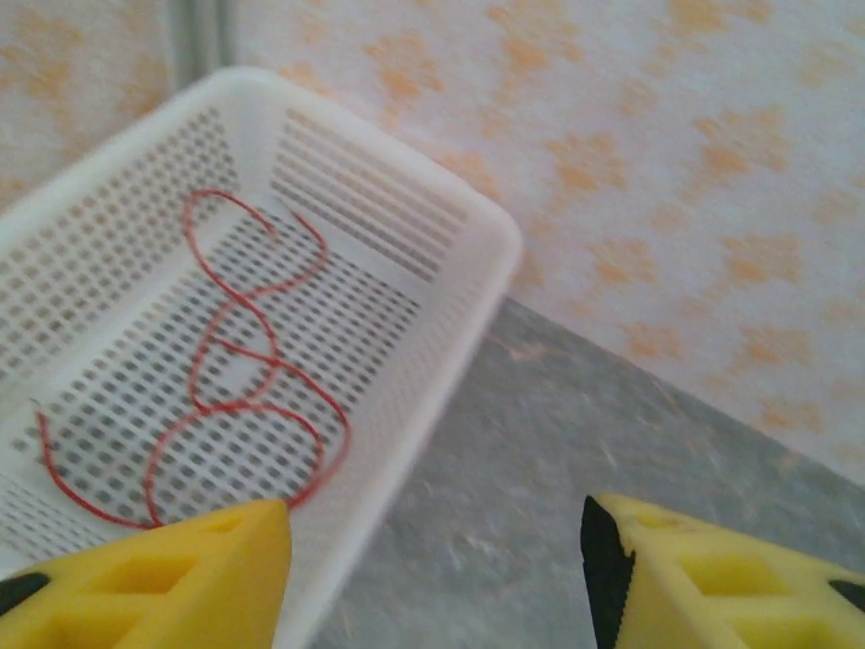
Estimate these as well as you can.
Which way should I jog the tool to line it up with the white basket near (106, 298), left or right?
left
how far till the fingertips are even with the white basket near (106, 298)
approx. 26.9 cm
